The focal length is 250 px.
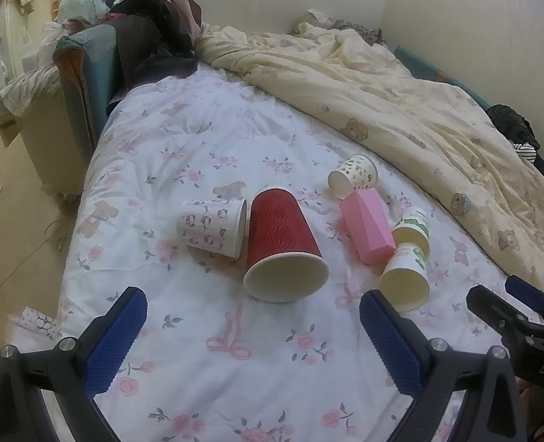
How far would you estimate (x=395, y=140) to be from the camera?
48.3 centimetres

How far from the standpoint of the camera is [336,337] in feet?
0.86

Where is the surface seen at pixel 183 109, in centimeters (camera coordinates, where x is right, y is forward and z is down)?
(-19.0, 48.9, -24.5)

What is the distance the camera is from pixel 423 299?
268 mm

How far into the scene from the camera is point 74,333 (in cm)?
17.6

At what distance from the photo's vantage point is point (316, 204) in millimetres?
401

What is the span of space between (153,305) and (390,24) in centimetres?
195.3

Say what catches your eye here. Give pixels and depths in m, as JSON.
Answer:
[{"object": "red cup", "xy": [280, 244], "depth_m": 0.233}, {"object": "white patterned cup", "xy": [210, 227], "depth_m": 0.261}]

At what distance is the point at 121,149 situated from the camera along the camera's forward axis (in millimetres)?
356

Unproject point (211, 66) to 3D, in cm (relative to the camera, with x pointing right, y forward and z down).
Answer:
(-20.5, 76.0, -55.3)

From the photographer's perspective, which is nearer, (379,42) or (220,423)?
(220,423)

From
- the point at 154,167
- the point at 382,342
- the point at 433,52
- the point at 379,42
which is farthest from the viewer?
the point at 379,42

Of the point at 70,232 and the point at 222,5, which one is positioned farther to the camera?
the point at 222,5

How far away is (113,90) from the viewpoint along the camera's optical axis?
1.421ft

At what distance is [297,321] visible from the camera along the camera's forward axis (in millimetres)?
268

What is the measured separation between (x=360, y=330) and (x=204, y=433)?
20.6 centimetres

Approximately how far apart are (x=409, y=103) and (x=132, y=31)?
0.90m

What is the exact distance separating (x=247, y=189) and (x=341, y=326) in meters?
0.24
